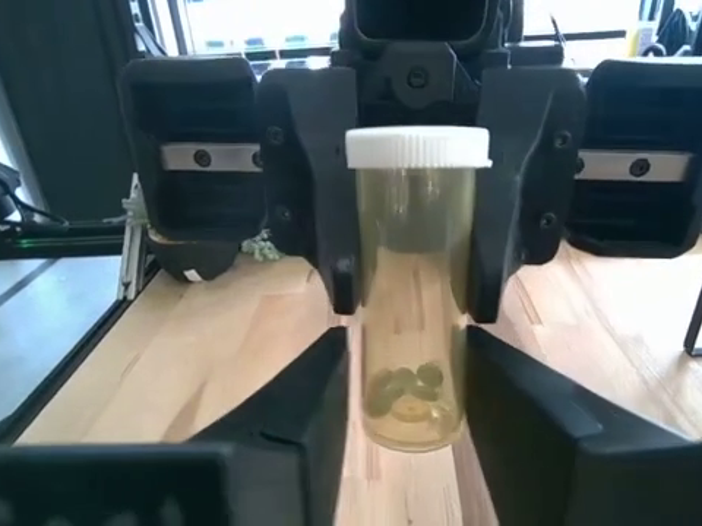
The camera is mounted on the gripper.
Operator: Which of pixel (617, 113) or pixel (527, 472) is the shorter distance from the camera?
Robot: Pixel (527, 472)
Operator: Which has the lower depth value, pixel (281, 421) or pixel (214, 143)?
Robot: Pixel (281, 421)
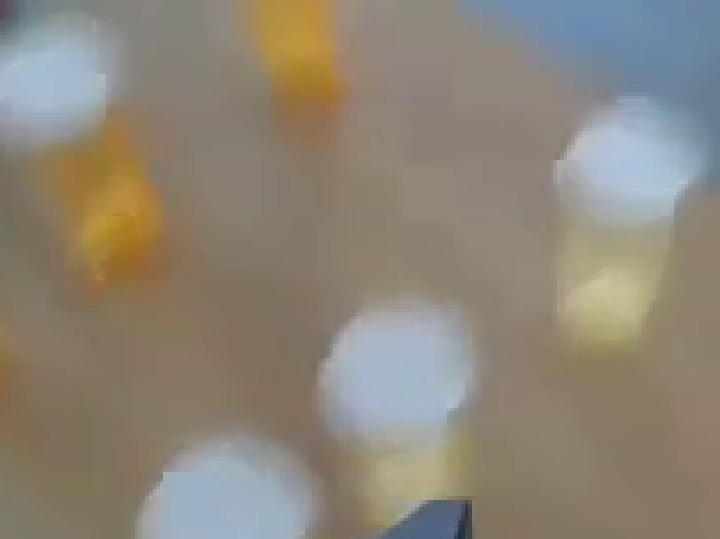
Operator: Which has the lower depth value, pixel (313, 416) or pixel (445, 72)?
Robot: Pixel (313, 416)
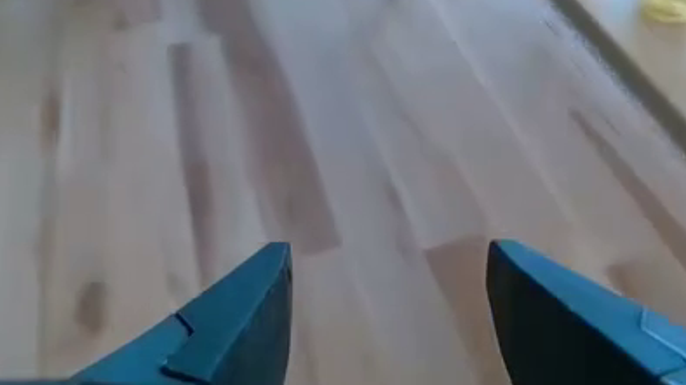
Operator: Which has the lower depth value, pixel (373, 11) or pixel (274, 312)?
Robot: Pixel (274, 312)
